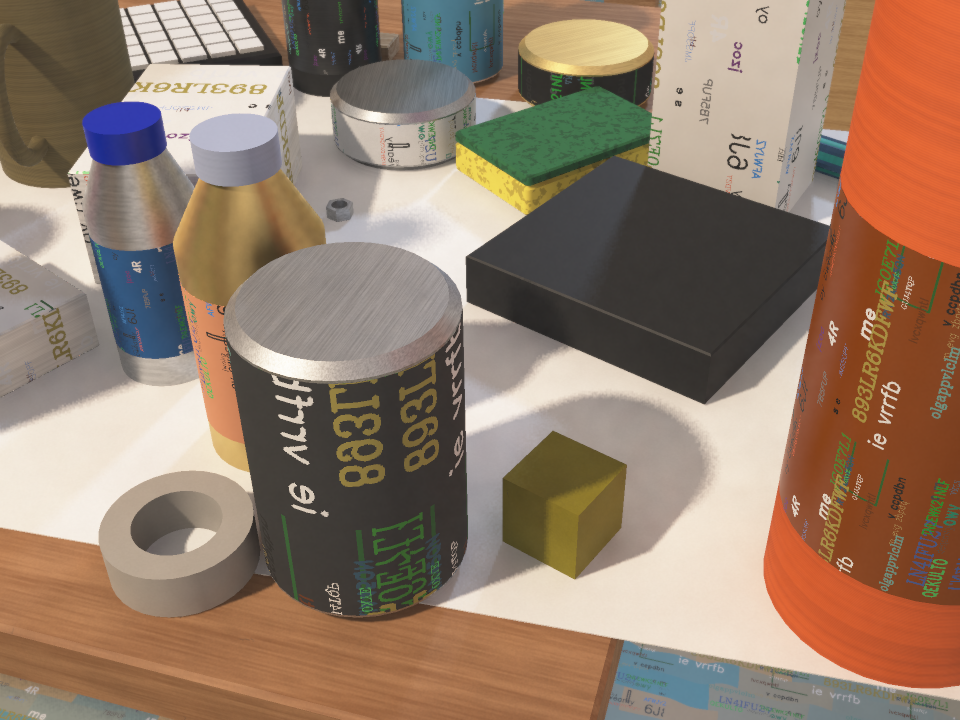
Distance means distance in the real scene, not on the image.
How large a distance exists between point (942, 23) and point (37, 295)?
388mm

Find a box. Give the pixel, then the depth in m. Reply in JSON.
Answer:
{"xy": [652, 274], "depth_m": 0.515}

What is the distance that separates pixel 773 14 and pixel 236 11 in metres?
0.432

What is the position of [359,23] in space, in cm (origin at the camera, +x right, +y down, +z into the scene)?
(-7.5, -21.0, 71.4)

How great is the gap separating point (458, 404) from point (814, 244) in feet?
0.803

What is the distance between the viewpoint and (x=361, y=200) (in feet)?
2.057

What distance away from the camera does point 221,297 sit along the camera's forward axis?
0.402m

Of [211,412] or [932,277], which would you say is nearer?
[932,277]

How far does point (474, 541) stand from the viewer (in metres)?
0.421

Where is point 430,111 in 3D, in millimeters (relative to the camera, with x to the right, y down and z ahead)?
(-28, -138, 636)

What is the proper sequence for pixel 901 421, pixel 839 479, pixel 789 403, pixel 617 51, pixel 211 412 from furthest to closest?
1. pixel 617 51
2. pixel 789 403
3. pixel 211 412
4. pixel 839 479
5. pixel 901 421

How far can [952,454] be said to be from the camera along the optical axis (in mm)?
310

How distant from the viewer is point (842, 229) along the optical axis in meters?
0.312

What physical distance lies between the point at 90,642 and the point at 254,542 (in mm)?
63

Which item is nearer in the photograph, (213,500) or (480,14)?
(213,500)

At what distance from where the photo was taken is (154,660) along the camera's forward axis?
0.380 m

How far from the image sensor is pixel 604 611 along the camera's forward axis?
39.4 cm

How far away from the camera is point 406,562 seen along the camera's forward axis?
0.378m
